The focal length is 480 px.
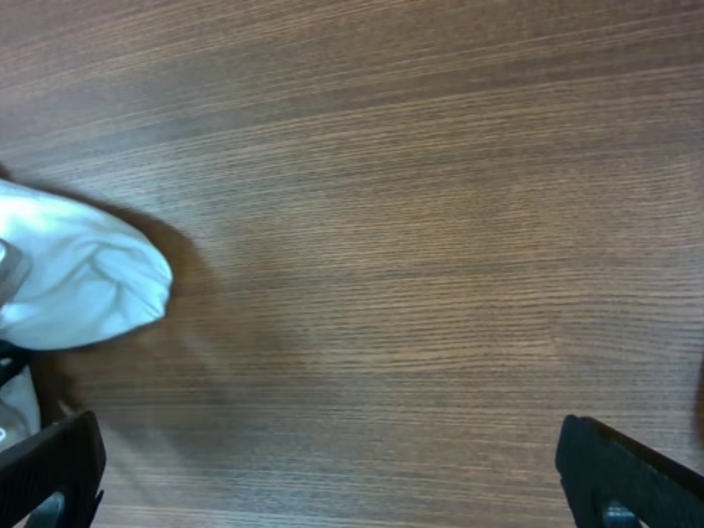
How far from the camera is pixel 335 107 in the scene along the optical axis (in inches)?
11.04

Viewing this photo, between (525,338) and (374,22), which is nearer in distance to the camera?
(525,338)

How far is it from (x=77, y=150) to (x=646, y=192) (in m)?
0.349

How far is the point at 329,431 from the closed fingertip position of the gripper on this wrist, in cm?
18.9

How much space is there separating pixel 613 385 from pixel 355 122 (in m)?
0.197

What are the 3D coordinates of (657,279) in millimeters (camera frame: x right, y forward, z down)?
(152, 239, 8)

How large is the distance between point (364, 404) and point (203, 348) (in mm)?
105

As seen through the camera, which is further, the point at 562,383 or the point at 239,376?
the point at 239,376

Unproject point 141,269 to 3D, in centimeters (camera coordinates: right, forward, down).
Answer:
(-12.6, 28.0, 0.3)

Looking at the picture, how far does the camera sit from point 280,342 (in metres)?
0.282

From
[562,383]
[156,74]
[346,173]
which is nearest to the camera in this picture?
[562,383]

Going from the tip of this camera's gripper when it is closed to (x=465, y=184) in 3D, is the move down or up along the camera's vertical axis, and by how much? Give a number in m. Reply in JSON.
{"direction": "up", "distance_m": 0.078}

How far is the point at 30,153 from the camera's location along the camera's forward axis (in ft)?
1.081

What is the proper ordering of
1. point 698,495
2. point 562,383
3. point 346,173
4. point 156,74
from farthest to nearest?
point 156,74 → point 346,173 → point 562,383 → point 698,495

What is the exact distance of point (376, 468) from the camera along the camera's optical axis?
0.266 meters

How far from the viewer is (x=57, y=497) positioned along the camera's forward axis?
79 mm

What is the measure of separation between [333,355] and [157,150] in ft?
0.574

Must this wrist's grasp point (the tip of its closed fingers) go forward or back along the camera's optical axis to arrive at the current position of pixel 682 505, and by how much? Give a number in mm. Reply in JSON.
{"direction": "back", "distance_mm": 30}

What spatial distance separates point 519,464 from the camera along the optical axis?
25.0 cm

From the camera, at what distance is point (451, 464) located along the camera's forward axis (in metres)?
0.257

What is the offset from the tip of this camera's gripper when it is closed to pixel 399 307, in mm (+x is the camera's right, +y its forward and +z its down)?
(29, 172, -10)

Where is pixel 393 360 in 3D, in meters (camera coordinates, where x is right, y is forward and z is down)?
(0.023, 0.266, 0.054)

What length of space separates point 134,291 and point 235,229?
0.233ft

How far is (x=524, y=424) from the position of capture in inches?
9.85

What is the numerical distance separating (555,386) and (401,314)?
0.087 metres

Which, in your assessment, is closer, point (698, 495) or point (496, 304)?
point (698, 495)

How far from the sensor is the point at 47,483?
0.075 m
